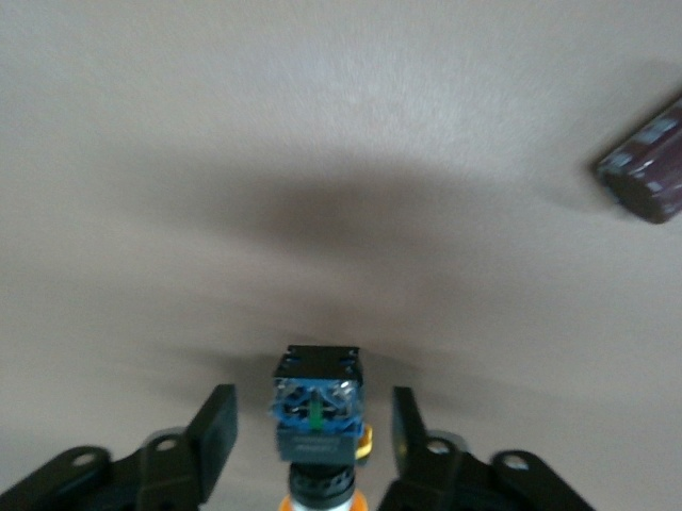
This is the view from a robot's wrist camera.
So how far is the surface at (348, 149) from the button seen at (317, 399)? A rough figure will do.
4 in.

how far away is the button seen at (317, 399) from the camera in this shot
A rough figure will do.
6 in.

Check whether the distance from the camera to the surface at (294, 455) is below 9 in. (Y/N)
Y.

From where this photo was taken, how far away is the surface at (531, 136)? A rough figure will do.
6 in.

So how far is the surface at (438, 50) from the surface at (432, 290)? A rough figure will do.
4 in.

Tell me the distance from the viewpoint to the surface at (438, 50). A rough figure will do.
6 in.

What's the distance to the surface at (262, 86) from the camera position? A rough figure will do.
6 in.

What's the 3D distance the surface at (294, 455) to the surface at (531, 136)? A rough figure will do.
6 in.

